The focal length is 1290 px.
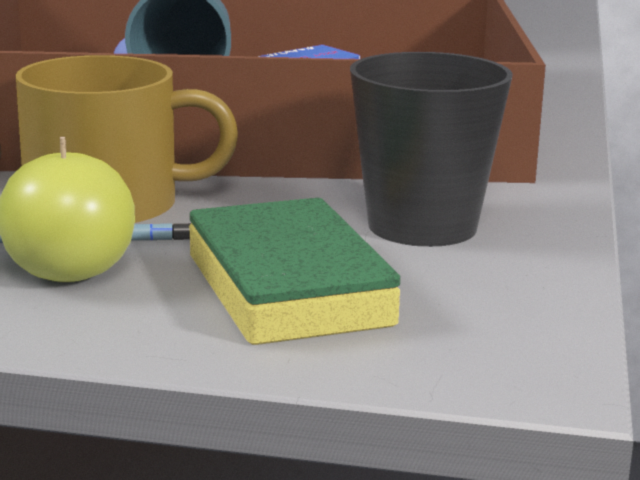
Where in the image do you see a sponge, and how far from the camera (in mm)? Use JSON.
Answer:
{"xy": [293, 270], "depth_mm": 594}

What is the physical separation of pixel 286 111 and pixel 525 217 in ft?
0.521

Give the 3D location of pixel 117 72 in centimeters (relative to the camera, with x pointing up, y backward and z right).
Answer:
(10.0, -76.6, -12.0)

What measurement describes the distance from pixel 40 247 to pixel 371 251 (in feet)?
0.517

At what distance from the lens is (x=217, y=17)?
3.034ft

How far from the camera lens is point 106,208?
0.616 m

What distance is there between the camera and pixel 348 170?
79.7 cm

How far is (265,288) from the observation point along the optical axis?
22.62 inches

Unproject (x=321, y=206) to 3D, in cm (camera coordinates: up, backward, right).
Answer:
(1.8, -67.6, 0.1)

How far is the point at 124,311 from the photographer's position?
0.611 m

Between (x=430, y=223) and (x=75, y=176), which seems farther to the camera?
(x=430, y=223)

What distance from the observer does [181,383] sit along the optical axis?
54.5 cm

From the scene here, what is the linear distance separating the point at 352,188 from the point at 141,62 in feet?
0.482

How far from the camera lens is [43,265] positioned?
61.7cm

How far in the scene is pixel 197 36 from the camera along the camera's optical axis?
0.928 m

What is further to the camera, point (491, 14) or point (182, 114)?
point (491, 14)

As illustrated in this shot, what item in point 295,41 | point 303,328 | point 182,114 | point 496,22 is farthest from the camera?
point 295,41

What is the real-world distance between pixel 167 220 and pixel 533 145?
23.1cm
